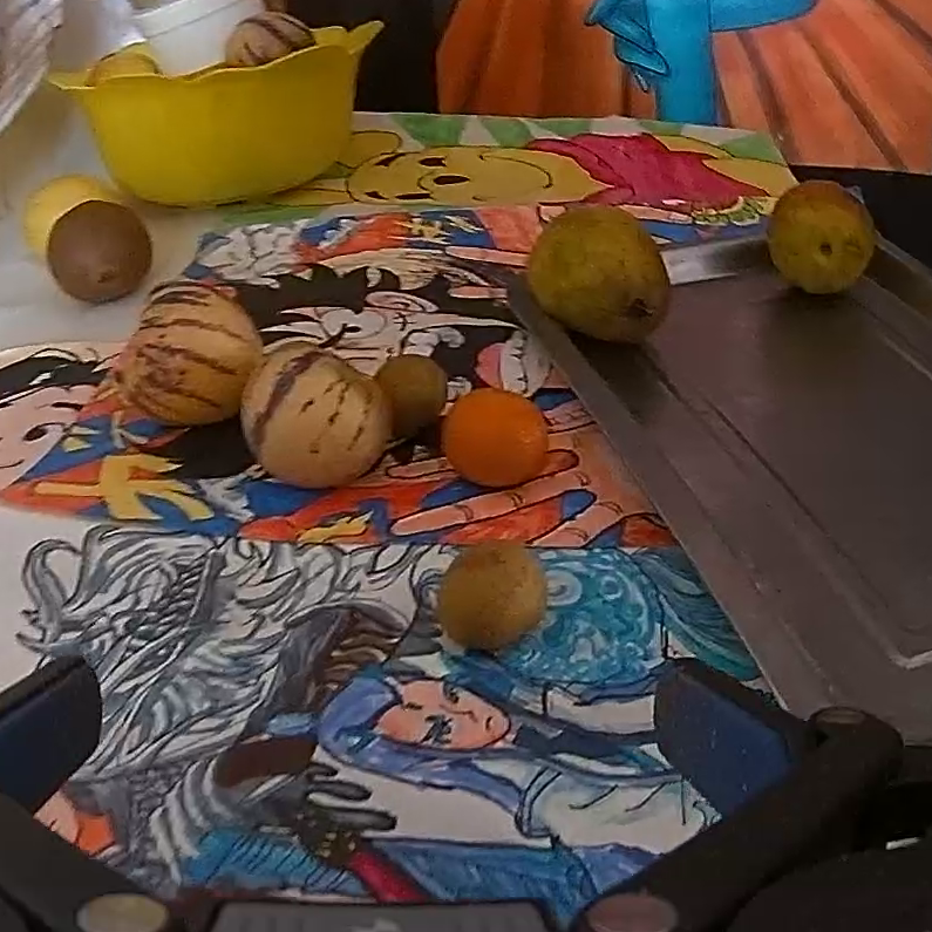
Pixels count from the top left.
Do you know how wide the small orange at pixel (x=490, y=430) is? roughly 3.4 centimeters
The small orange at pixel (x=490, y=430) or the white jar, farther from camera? The white jar is the more distant one.
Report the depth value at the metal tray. I'd say 27.4 centimeters.
